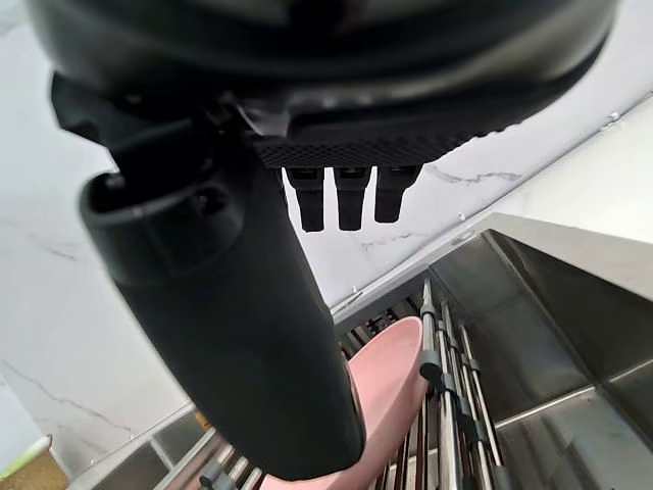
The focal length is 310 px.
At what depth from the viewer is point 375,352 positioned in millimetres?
277

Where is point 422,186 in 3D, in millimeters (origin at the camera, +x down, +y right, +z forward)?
(-99, 141, 472)

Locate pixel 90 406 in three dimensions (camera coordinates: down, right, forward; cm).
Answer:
(40.5, -62.3, 80.2)

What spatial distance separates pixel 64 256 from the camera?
720 millimetres

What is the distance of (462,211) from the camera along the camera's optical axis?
0.461m

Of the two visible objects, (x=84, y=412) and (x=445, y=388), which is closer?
(x=445, y=388)

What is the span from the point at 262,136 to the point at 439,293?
11.84 inches

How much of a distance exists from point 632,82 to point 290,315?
54.9cm

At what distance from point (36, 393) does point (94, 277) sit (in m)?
0.486

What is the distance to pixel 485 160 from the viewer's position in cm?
44.1

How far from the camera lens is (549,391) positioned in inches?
12.14

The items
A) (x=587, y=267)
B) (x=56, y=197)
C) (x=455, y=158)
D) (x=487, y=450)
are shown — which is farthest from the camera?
(x=56, y=197)

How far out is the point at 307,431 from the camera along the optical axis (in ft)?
0.243

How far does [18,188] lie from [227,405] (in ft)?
3.235

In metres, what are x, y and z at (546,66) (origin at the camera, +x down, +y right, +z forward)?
(-0.029, 0.035, 0.049)

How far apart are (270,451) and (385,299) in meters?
0.280

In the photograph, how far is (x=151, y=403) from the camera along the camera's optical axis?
732 millimetres

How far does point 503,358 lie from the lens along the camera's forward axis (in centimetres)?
31.6

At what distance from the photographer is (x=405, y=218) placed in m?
0.487

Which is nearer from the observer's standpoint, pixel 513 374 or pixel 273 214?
pixel 273 214

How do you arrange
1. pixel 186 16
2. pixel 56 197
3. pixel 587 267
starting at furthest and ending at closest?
pixel 56 197 → pixel 587 267 → pixel 186 16

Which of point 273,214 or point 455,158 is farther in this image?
point 455,158

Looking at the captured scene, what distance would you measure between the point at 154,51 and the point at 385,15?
0.101 ft
